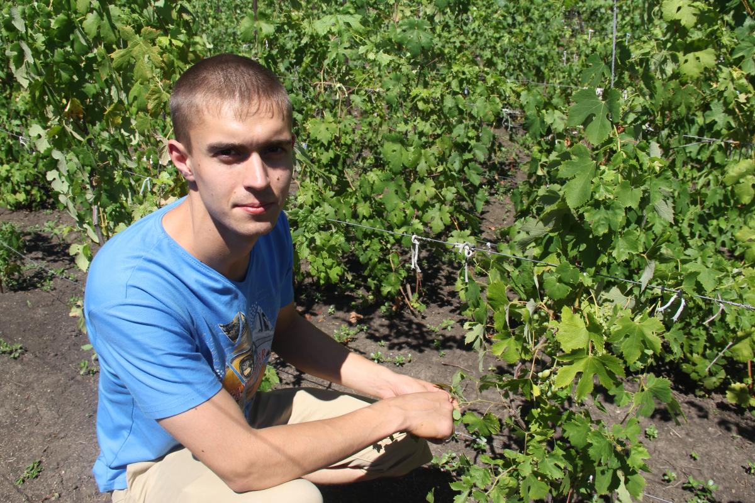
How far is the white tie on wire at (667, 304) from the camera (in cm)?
201.0
